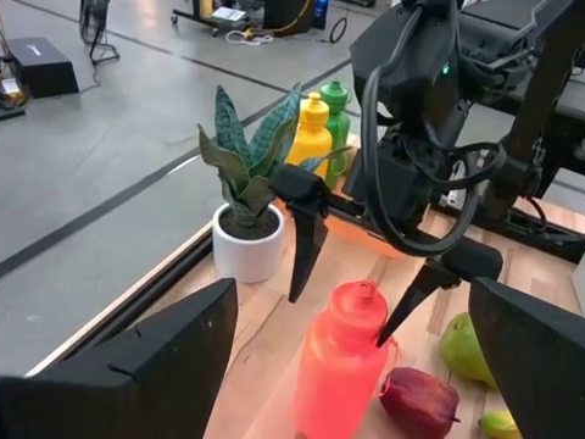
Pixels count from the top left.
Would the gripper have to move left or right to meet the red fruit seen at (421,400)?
Right.
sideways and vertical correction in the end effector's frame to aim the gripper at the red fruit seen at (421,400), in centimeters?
Right: 8.8 centimeters and down: 24.0 centimeters.
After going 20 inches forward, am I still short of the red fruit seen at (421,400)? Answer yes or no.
No.
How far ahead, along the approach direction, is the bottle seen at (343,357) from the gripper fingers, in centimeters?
About 15.1 centimeters.
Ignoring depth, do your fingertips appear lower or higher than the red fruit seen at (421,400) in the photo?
Higher.
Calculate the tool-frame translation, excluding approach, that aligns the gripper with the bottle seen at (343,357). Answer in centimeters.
Right: 0.7 centimeters and down: 14.3 centimeters.
